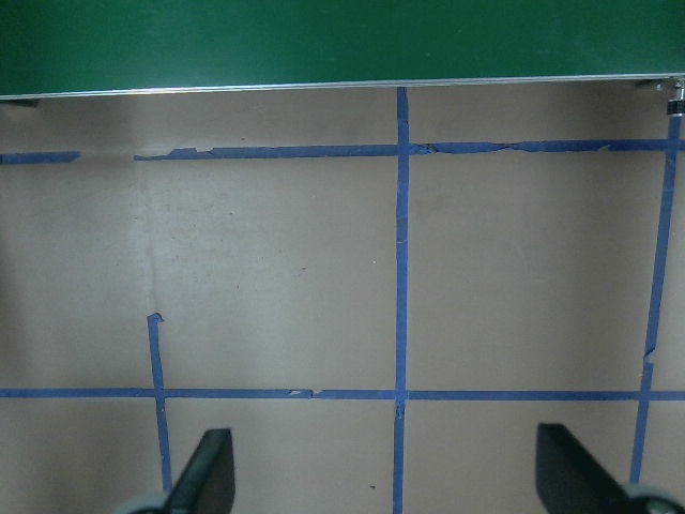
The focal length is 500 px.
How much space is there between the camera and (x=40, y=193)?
0.47 meters

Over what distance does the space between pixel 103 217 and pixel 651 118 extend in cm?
51.1

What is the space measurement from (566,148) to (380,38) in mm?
199

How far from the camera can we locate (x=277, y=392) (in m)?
0.50

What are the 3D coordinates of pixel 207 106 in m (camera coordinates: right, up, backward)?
(-0.127, 0.136, -0.451)

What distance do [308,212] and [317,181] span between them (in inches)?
1.18

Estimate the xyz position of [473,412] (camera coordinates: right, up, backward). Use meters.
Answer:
(0.127, -0.157, -0.496)

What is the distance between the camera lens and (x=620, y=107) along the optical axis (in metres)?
0.43

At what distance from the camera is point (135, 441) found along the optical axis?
0.52 m

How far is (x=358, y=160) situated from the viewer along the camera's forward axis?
454mm

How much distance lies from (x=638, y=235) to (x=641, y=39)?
0.18 metres

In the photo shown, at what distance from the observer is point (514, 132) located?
1.453 ft

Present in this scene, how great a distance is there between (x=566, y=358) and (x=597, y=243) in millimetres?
115

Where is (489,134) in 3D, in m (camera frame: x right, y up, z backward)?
(0.128, 0.109, -0.444)

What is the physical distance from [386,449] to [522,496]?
0.15 m

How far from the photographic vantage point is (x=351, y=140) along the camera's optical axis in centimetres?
45.1

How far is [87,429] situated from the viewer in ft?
1.71

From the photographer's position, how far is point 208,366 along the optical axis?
500 mm
